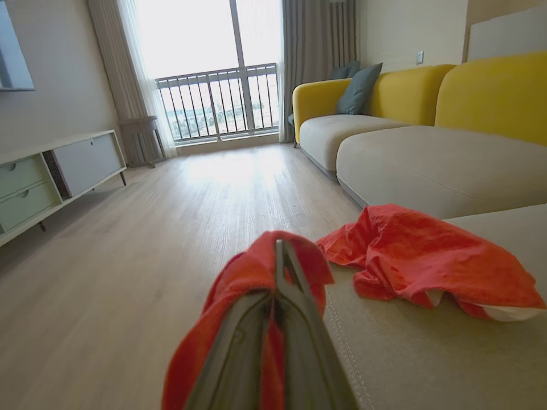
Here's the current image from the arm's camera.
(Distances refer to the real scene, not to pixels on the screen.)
range the point at (85, 200) to the point at (18, 89)	0.91 meters
depth at the point at (140, 241)	1.48 meters
farther item, the point at (248, 97) vs the yellow-backed sofa located at (534, 91)	the point at (248, 97)
proximity winner the point at (85, 200) vs the point at (508, 394)	the point at (508, 394)
the point at (18, 89) camera depth	1.85 meters
camera depth of the point at (72, 221)	1.90 meters
the point at (58, 353) depth from viewpoint	0.83 meters
the yellow-backed sofa located at (534, 91) distance from the point at (140, 241)	1.88 meters
